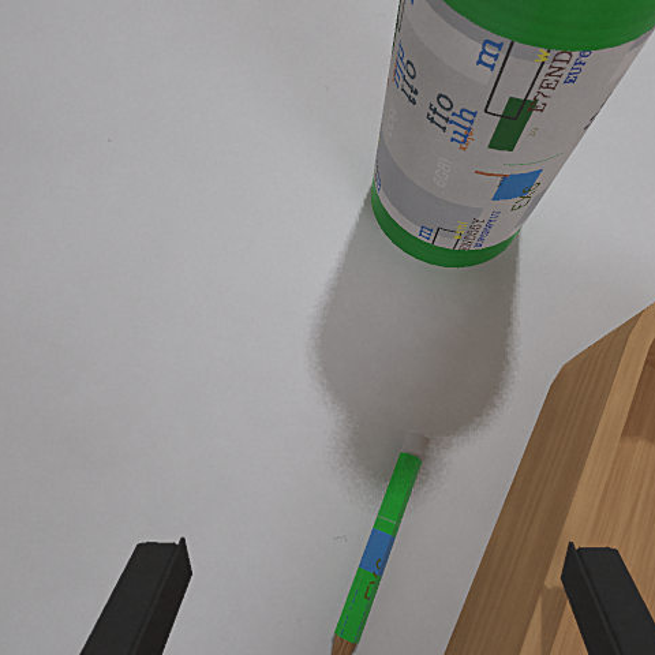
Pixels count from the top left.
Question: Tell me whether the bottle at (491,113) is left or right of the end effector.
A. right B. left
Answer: A.

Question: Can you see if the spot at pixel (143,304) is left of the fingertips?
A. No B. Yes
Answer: B.

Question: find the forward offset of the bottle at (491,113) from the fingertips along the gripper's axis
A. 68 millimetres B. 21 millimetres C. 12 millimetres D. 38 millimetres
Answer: A.

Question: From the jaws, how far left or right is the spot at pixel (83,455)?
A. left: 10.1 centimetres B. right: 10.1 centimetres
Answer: A.

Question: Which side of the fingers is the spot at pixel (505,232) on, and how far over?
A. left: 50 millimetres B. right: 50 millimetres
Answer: B.

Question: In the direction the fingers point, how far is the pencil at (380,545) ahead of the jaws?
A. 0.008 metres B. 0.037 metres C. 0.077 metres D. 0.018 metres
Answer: B.

